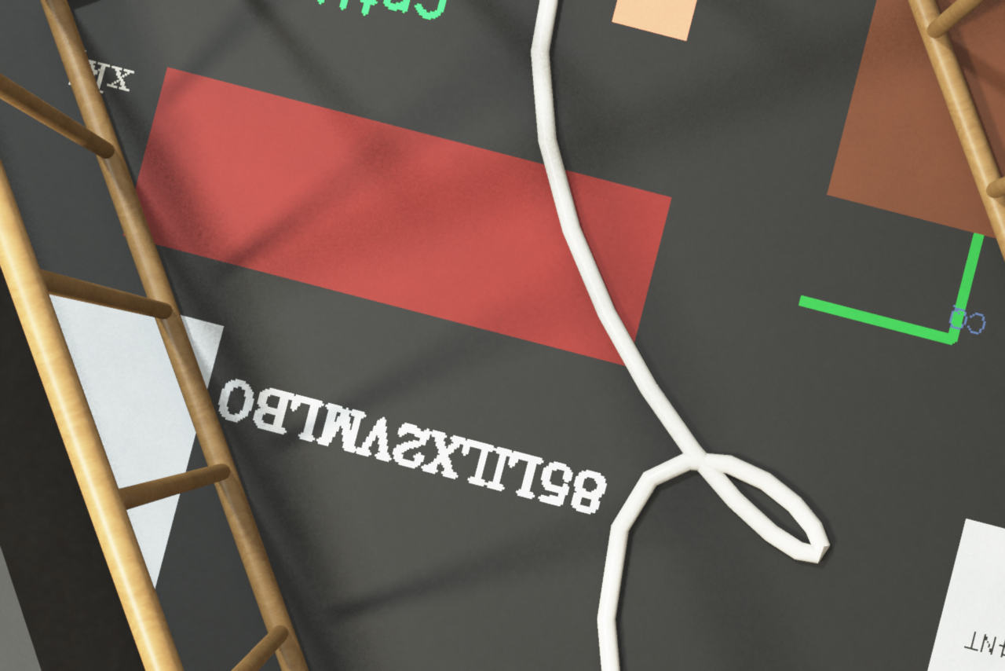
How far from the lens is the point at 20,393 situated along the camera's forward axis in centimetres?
59.1

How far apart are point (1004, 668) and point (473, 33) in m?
0.240

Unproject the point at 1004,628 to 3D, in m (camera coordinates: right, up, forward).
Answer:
(0.146, -0.085, 0.636)

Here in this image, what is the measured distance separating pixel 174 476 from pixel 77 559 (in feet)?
0.241

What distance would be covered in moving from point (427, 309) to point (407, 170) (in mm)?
41

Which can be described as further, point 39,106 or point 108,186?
point 108,186

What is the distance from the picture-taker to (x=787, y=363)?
2.092 feet

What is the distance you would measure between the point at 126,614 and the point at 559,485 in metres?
0.215

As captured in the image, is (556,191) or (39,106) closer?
(39,106)

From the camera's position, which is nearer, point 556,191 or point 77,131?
point 77,131

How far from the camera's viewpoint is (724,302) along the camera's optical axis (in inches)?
25.12

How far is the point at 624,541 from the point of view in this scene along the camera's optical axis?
2.072ft

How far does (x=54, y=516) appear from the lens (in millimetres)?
583

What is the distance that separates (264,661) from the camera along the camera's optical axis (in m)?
0.564

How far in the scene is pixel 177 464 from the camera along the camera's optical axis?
0.637 metres

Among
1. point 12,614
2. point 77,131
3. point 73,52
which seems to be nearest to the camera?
point 12,614

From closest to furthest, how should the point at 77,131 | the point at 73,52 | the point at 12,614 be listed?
the point at 12,614 → the point at 77,131 → the point at 73,52

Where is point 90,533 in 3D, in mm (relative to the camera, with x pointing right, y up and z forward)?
(-117, -56, 621)

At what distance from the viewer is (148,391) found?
2.092 ft

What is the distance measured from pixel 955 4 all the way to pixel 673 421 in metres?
0.141

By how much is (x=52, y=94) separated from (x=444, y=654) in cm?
19.9

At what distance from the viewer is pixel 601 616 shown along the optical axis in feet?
2.070

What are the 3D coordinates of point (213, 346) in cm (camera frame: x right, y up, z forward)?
(-8.4, -0.3, 63.8)
